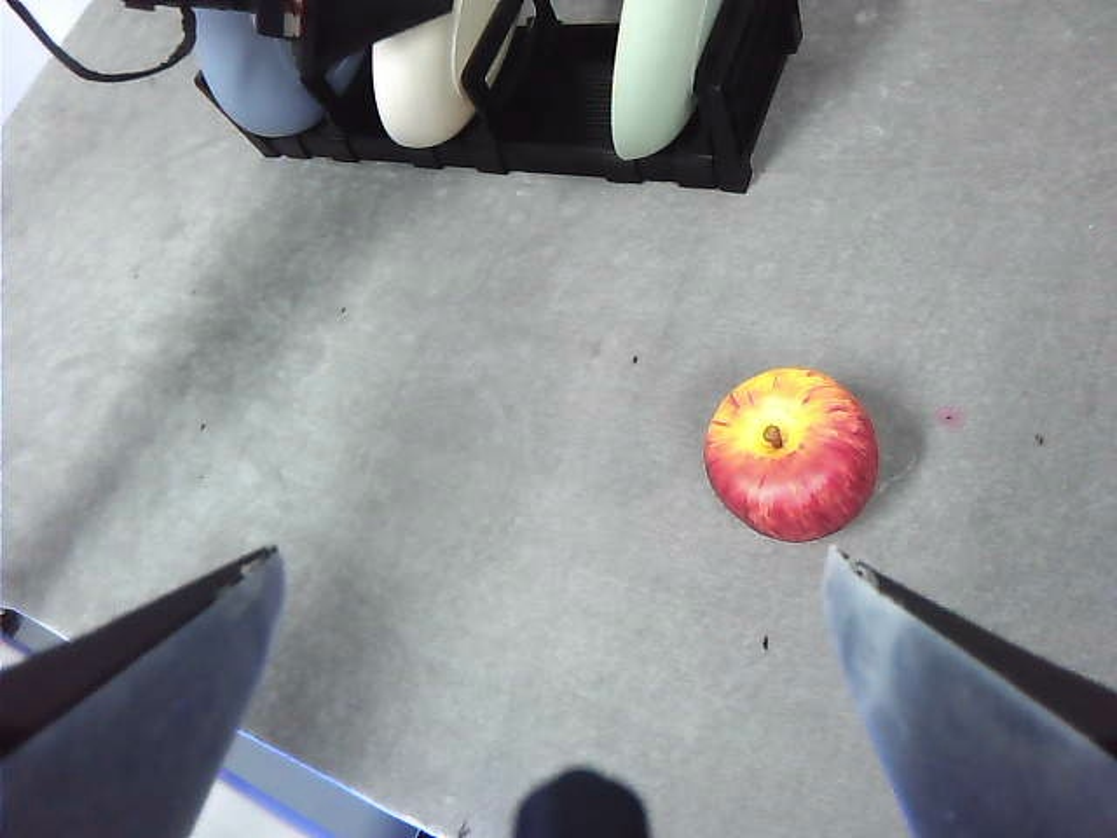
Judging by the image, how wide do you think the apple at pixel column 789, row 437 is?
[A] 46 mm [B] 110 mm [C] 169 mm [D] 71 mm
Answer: D
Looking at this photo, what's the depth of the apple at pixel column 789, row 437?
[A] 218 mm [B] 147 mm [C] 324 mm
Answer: C
